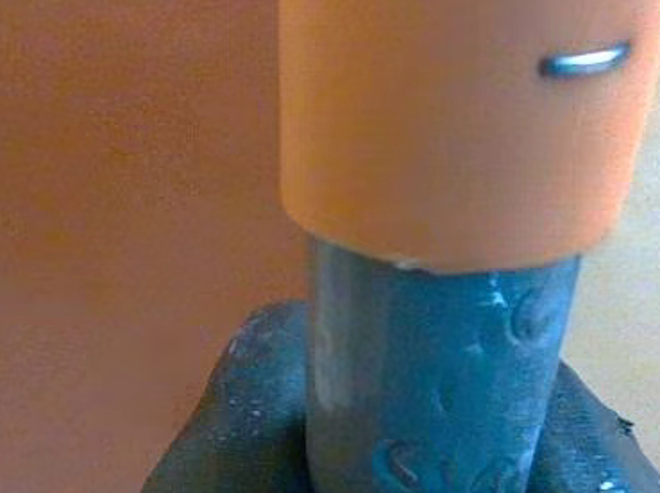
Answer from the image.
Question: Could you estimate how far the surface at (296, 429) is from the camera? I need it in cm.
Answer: Around 6.6 cm.

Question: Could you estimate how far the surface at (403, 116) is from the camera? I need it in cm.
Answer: Around 5.5 cm.

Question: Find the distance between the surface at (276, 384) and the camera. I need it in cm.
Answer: Around 6.9 cm.

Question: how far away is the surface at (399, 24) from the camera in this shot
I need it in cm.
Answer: Around 5.2 cm.

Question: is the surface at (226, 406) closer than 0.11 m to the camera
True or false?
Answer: True.

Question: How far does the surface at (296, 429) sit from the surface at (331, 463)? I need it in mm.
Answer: Around 7 mm.

